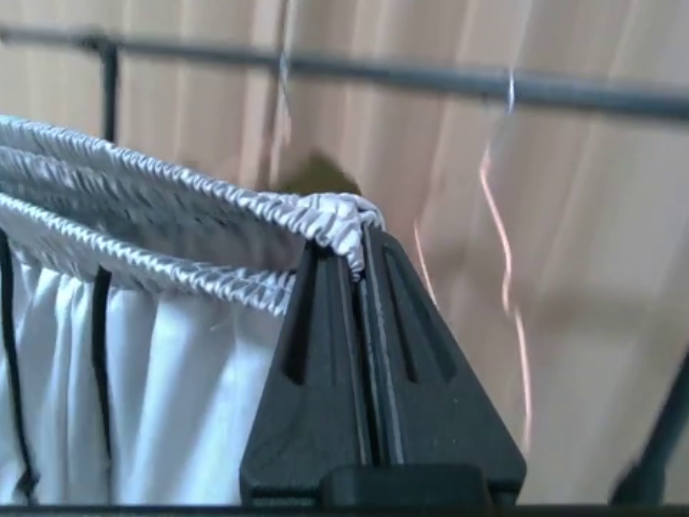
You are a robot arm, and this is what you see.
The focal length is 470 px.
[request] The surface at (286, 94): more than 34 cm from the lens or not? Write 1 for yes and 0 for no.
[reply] 1
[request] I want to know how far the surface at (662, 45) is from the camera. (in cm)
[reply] 49.3 cm
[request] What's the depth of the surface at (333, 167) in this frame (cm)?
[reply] 66.1 cm
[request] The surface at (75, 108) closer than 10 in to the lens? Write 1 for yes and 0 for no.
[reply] 0
